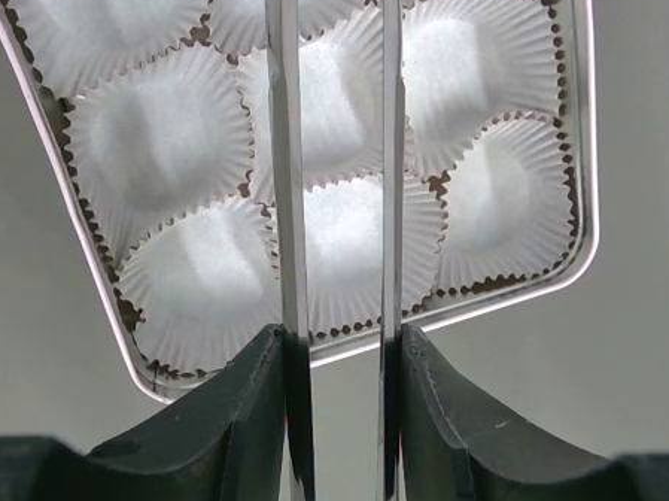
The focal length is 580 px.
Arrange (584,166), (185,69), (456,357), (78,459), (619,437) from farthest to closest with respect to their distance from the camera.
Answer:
1. (619,437)
2. (456,357)
3. (584,166)
4. (185,69)
5. (78,459)

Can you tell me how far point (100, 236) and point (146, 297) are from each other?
0.029m

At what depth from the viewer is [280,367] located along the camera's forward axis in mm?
118

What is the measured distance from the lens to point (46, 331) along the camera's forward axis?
241mm

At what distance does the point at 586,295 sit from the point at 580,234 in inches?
3.10

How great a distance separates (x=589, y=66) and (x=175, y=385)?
18.8 cm

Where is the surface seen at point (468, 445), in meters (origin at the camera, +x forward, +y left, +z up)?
(0.074, -0.017, -0.025)

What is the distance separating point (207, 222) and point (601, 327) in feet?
0.703

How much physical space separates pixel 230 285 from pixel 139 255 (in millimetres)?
39

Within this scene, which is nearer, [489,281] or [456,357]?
[489,281]

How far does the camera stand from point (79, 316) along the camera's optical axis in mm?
242

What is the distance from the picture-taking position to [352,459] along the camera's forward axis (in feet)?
0.968

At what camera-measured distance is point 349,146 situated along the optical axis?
0.223 meters

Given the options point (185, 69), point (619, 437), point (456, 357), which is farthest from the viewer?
point (619, 437)

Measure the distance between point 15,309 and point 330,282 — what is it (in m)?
0.129

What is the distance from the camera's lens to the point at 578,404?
31.9 centimetres

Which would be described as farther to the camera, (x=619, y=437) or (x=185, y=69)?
(x=619, y=437)

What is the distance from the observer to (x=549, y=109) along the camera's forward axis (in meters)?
0.226

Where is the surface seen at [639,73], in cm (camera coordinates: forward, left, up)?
(26.5, -14.0, 8.1)

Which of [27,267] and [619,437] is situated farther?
[619,437]

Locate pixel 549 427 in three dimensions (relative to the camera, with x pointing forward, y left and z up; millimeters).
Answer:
(320, -120, -98)

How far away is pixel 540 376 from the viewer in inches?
12.07

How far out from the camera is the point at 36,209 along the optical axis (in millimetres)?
226
